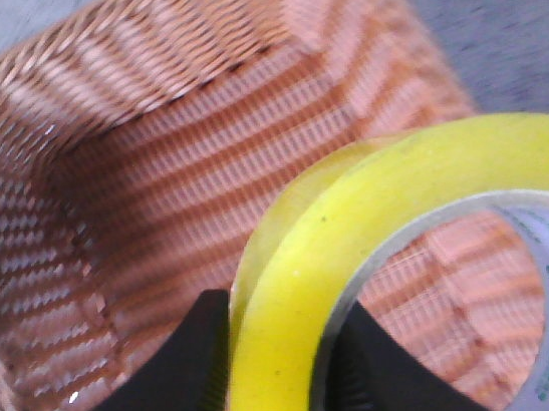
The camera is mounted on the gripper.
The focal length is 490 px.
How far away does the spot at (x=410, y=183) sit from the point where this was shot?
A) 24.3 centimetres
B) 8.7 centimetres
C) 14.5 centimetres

B

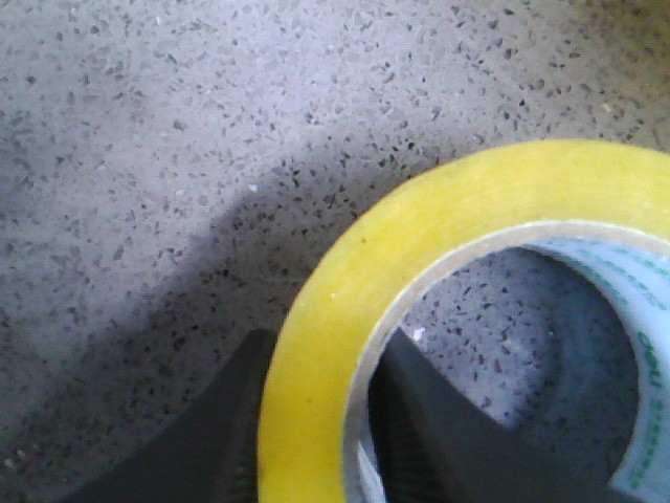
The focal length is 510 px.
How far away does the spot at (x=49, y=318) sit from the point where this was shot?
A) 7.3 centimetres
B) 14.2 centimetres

B

